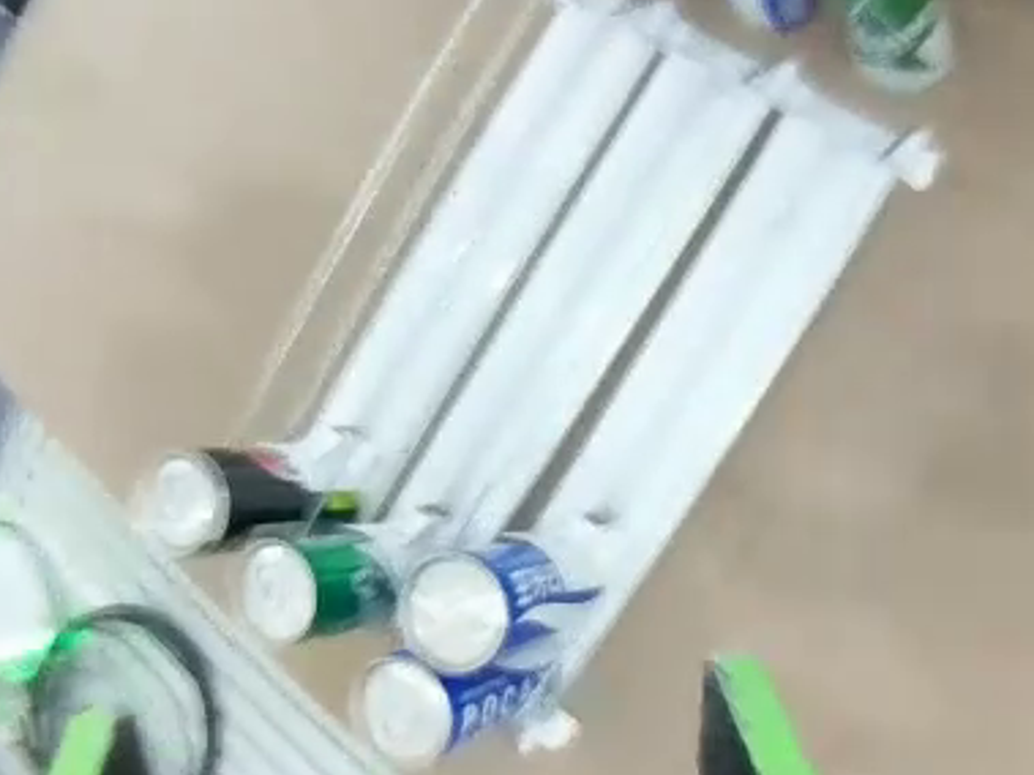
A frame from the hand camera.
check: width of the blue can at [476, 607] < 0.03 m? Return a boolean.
false
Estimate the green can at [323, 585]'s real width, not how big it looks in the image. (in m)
0.047 m
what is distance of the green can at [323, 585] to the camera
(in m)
0.454 m
